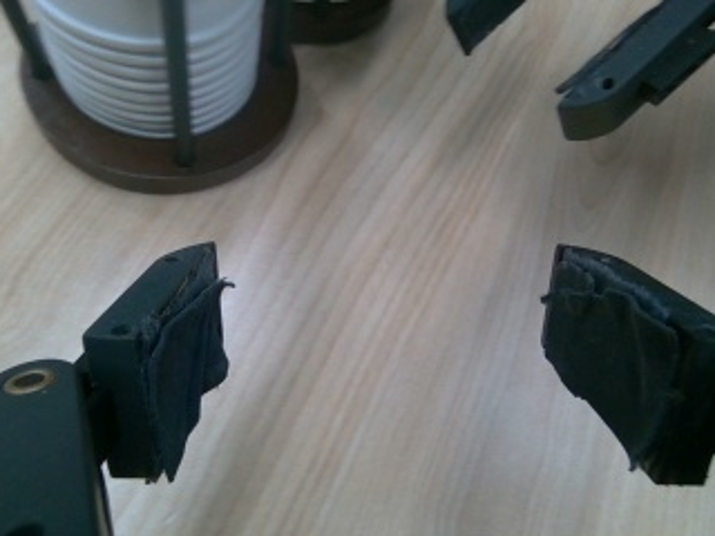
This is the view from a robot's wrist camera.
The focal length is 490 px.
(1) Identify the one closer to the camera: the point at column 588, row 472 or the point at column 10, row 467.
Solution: point at column 10, row 467
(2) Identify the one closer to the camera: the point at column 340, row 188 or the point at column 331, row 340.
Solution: point at column 331, row 340
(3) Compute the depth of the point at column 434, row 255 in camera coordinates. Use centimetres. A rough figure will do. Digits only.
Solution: 20
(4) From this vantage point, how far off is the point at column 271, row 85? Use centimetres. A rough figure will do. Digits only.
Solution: 20
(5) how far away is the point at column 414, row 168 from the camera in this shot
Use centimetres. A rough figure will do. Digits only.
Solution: 22
